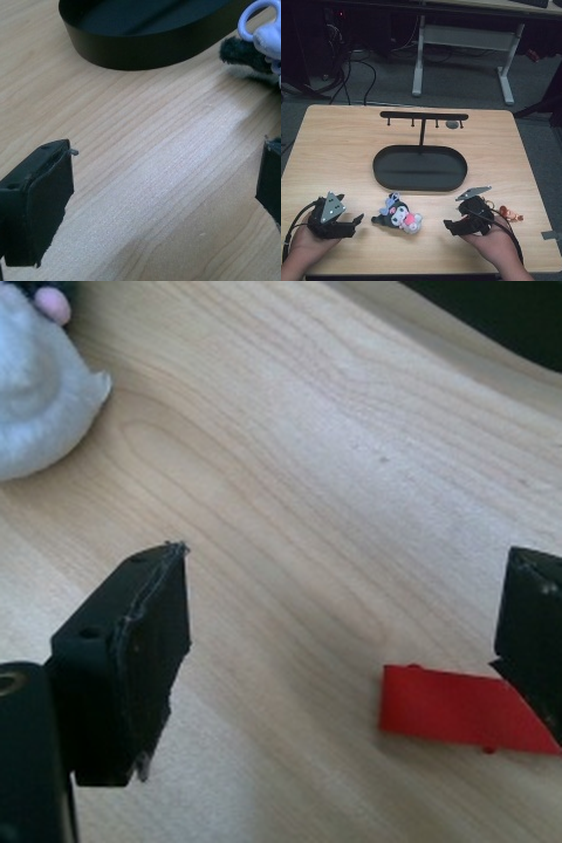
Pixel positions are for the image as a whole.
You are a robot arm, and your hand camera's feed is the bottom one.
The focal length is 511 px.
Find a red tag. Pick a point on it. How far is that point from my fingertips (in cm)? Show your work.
Where the fingertips would meet: at (341, 591), depth: about 11.2 cm
Red tag: at (462, 710), depth: about 12.1 cm
Forward = object depth - fingertip depth = 12.1 - 11.2 = 0.9 cm
Right of the fingertips: about 3.0 cm
Down from the fingertips: about 2.9 cm
Distance = sqrt(forward^2 + right^2 + down^2) = sqrt(0.9^2 + 3.0^2 + 2.9^2) = 4.3 cm
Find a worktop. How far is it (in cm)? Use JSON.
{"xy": [368, 516], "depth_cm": 14.7}
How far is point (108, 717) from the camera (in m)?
0.068
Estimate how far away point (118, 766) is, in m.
0.069
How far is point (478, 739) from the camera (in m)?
0.119
